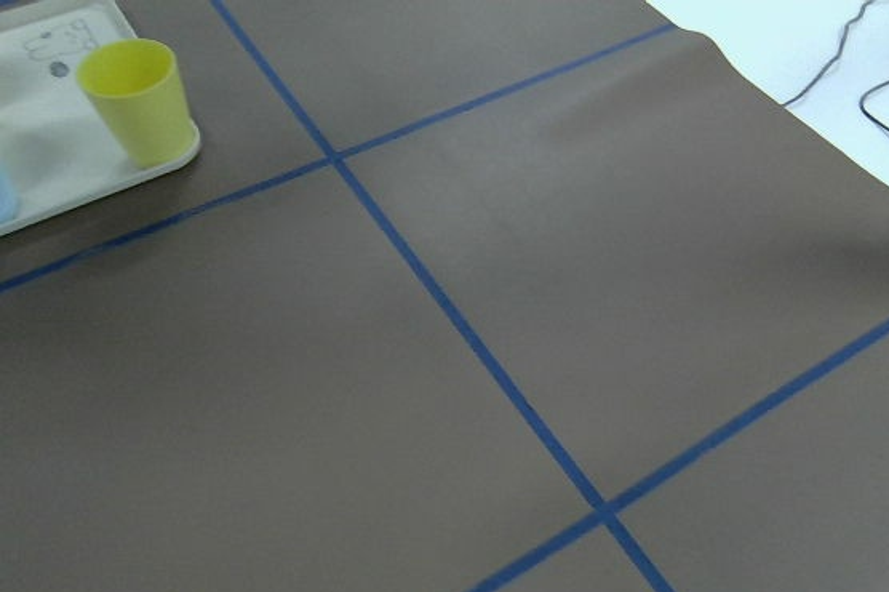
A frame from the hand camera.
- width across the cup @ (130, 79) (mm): 69
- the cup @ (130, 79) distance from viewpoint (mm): 622
